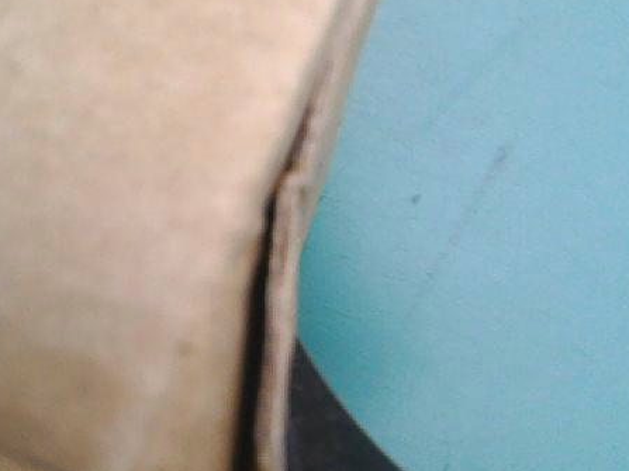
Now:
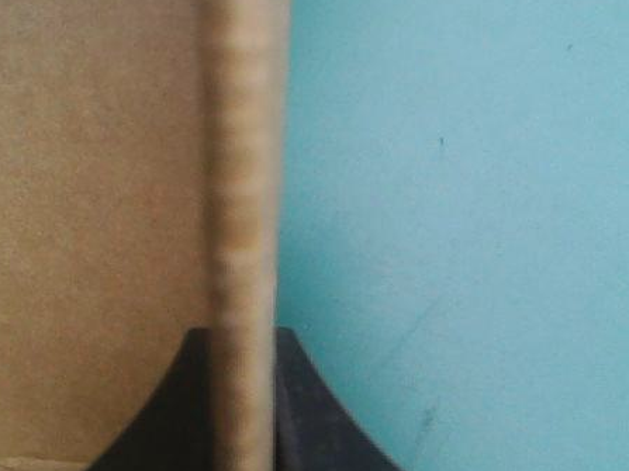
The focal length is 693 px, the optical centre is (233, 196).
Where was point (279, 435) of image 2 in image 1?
on the gripper
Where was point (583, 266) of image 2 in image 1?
out of view
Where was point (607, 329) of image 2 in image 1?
out of view
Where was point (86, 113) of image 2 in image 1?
out of view
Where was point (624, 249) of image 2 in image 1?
out of view
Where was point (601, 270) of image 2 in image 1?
out of view
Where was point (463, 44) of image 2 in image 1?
out of view
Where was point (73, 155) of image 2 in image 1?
out of view
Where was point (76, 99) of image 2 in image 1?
out of view
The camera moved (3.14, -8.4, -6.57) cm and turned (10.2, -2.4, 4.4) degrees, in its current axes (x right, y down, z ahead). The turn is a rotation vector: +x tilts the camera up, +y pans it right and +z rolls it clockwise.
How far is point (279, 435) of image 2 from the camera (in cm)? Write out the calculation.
Match in image 1: it moves with the camera, so can't triangulate
Estimated depth ≈ 8.7 cm
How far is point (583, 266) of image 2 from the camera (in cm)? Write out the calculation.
Match in image 1: out of view, so can't triangulate
Estimated depth ≈ 34.8 cm
